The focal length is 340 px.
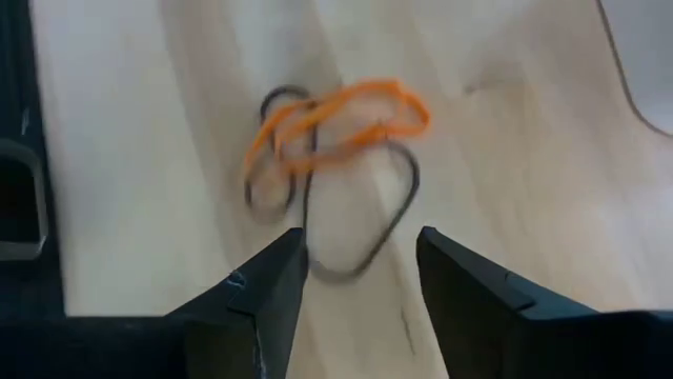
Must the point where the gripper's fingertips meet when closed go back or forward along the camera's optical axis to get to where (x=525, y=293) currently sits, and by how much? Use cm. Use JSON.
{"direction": "back", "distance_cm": 4.3}

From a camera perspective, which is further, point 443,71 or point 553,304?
point 443,71

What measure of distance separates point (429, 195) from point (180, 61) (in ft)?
0.45

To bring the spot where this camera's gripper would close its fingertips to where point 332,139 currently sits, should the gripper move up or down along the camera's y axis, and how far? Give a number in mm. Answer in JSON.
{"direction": "up", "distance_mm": 41}

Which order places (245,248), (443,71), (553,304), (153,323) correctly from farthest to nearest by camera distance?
(443,71), (245,248), (553,304), (153,323)

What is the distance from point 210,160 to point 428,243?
0.11 m

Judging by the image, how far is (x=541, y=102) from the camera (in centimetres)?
16.8

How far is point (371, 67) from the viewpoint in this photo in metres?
0.17

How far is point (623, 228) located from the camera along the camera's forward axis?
0.15m

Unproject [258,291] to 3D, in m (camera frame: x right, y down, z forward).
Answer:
(-0.015, 0.020, 0.066)

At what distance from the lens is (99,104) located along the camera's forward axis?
16.4cm

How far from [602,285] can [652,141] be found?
7.7 cm

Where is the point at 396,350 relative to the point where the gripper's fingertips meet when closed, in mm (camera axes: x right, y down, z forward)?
(15, 48, 31)

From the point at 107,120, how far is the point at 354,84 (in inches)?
4.71

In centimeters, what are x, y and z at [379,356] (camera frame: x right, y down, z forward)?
(1.9, 6.9, 14.0)

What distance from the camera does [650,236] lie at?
0.502ft

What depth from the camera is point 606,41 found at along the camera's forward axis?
6.98 inches

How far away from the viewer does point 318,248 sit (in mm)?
150

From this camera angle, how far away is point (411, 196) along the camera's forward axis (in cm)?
15.6

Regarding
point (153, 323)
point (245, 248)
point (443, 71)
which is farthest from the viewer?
point (443, 71)

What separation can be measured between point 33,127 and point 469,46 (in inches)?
8.47

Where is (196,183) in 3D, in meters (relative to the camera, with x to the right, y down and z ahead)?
(-0.062, -0.002, 0.155)

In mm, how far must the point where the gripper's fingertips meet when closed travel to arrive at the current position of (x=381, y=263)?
43

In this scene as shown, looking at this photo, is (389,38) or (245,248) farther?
(389,38)

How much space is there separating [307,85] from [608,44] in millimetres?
158

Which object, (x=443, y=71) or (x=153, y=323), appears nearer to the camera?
(x=153, y=323)

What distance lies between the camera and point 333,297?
14.5 centimetres
